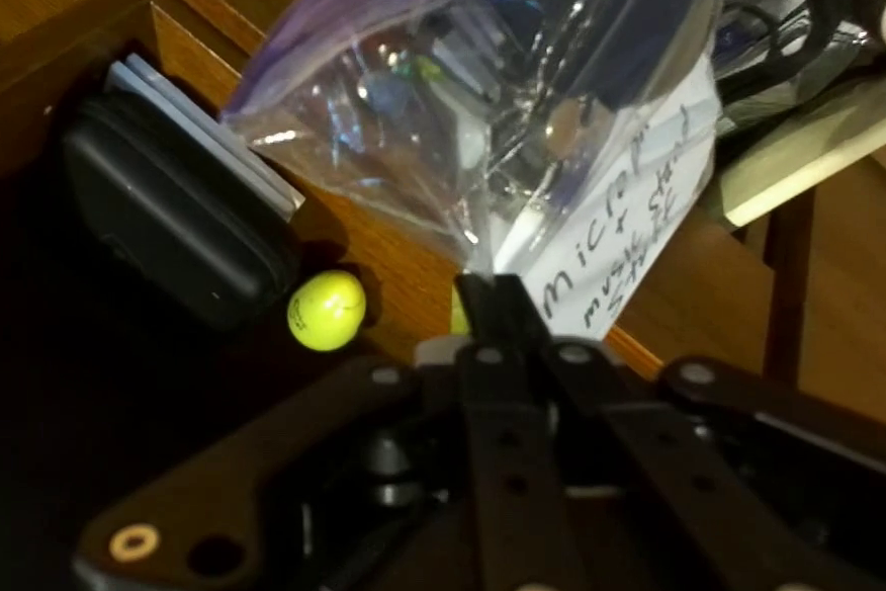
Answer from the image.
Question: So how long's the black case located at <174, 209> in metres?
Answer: Approx. 0.115 m.

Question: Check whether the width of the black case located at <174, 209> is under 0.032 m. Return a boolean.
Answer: False

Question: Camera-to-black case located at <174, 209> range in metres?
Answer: Approx. 0.316 m.

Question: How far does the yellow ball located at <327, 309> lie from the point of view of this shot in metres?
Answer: Approx. 0.364 m.

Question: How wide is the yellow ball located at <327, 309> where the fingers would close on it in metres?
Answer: Approx. 0.045 m.

